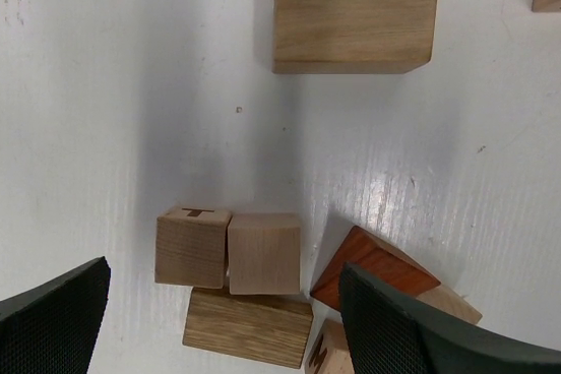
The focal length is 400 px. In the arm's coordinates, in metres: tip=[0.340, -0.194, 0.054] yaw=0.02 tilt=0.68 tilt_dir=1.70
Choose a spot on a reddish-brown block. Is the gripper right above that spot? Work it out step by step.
Reddish-brown block: pixel (362, 249)
Going straight down, the gripper lands at: (227, 255)
Offset right in the picture ≈ 0.058 m
Offset up in the picture ≈ 0.002 m
Picture right, in the arm's axes = (cos(yaw), sin(yaw)) = (cos(0.02), sin(0.02)) = (1.000, 0.020)
Picture up, in the arm's axes = (-sin(yaw), cos(yaw)) = (-0.020, 1.000)
Move = offset right × picture right + offset up × picture up = 0.058 × (1.000, 0.020) + 0.002 × (-0.020, 1.000) = (0.058, 0.003) m
Goal = tip + move = (0.340, -0.194) + (0.058, 0.003) = (0.398, -0.191) m
Length of the move = √(0.058² + 0.003²) = 0.058 m
Lined up (within 0.02 m)? 0.058 ≥ 0.02, so no
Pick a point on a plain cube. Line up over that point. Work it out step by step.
Plain cube: pixel (190, 239)
Going straight down, the gripper lands at: (227, 255)
Offset right in the picture ≈ -0.016 m
Offset up in the picture ≈ 0.007 m
Picture right, in the arm's axes = (cos(yaw), sin(yaw)) = (cos(0.02), sin(0.02)) = (1.000, 0.020)
Picture up, in the arm's axes = (-sin(yaw), cos(yaw)) = (-0.020, 1.000)
Move = offset right × picture right + offset up × picture up = -0.016 × (1.000, 0.020) + 0.007 × (-0.020, 1.000) = (-0.016, 0.007) m
Goal = tip + move = (0.340, -0.194) + (-0.016, 0.007) = (0.324, -0.187) m
Length of the move = √((-0.016)² + 0.007²) = 0.017 m
Lined up already (within 0.02 m)? 0.017 < 0.02, so yes
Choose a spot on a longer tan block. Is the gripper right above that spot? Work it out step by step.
Longer tan block: pixel (341, 25)
Going straight down, the gripper lands at: (227, 255)
Offset right in the picture ≈ 0.043 m
Offset up in the picture ≈ 0.090 m
Picture right, in the arm's axes = (cos(yaw), sin(yaw)) = (cos(0.02), sin(0.02)) = (1.000, 0.020)
Picture up, in the arm's axes = (-sin(yaw), cos(yaw)) = (-0.020, 1.000)
Move = offset right × picture right + offset up × picture up = 0.043 × (1.000, 0.020) + 0.090 × (-0.020, 1.000) = (0.041, 0.091) m
Goal = tip + move = (0.340, -0.194) + (0.041, 0.091) = (0.381, -0.103) m
Length of the move = √(0.041² + 0.091²) = 0.100 m
Lined up (within 0.02 m)? 0.100 ≥ 0.02, so no
